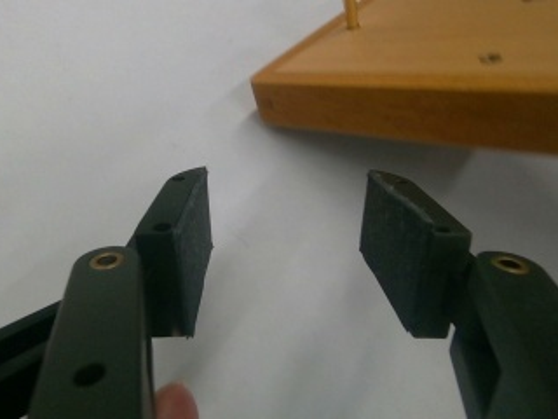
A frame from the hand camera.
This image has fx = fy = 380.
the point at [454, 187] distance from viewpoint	17.7cm
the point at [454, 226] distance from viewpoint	7.6cm
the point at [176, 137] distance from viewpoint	16.0cm
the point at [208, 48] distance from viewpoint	19.1cm
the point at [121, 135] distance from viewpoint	15.5cm
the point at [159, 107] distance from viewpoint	16.6cm
